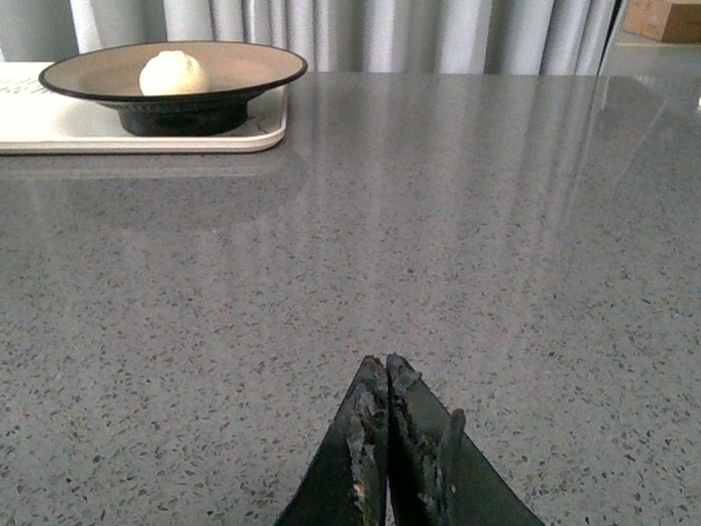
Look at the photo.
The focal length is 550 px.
(1) How far apart are the bun seen at [171, 73] and the plate seen at [93, 78] in real space, point to point? Use millimetres.
Solution: Around 95 millimetres.
(2) I'd like the distance from the camera to the plate seen at [93, 78]. Use millimetres.
Solution: Around 478 millimetres.
(3) Now find how far the spot at pixel [541, 300] is from the spot at pixel [0, 351]. Use millimetres.
Solution: Around 251 millimetres.
